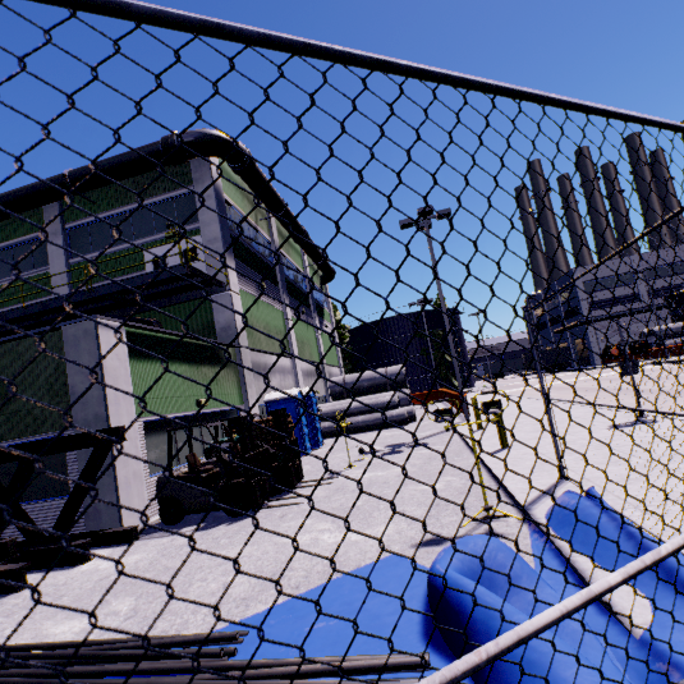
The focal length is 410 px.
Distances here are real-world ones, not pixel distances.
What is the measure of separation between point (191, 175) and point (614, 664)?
2062 cm

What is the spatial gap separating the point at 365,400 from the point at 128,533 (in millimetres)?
16977

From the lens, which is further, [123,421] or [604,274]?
[604,274]

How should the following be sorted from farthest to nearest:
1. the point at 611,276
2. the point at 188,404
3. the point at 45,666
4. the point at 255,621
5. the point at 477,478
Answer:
the point at 611,276 → the point at 188,404 → the point at 477,478 → the point at 255,621 → the point at 45,666

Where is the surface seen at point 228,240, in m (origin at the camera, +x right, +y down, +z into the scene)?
(-5.15, -4.53, 18.48)

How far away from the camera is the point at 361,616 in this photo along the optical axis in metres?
3.96

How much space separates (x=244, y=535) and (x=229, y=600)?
268 centimetres

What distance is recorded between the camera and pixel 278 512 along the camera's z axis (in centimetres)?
882

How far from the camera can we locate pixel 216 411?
48.2ft

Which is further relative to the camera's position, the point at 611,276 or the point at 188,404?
the point at 611,276

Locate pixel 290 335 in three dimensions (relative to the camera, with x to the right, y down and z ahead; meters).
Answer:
(-3.21, -0.36, 25.32)

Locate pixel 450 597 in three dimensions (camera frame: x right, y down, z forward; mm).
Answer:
(872, 2065, 3247)

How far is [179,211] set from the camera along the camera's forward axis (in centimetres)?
1880

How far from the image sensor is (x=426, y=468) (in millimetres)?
10651

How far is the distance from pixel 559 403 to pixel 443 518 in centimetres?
1496

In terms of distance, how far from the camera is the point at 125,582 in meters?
6.14

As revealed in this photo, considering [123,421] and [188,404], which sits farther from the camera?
[188,404]

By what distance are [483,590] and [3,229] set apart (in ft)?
86.0

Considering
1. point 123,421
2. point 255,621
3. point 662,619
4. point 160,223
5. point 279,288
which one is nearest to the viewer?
point 662,619

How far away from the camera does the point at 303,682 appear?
9.12 feet

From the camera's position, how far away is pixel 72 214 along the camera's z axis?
64.6 feet

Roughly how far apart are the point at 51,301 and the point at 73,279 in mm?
4387

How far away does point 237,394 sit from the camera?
1653 cm
